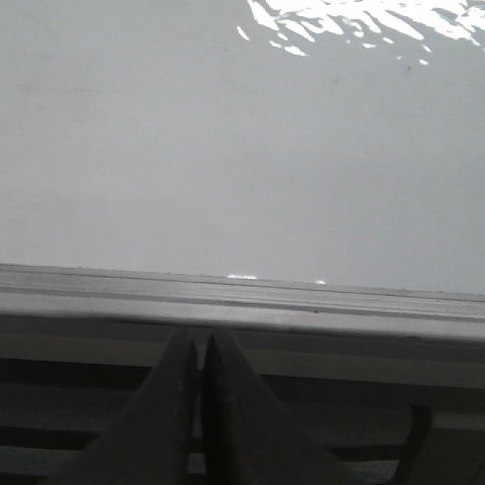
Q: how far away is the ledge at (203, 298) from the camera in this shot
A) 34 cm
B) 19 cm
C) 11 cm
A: B) 19 cm
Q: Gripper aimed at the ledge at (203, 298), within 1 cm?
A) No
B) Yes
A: A) No
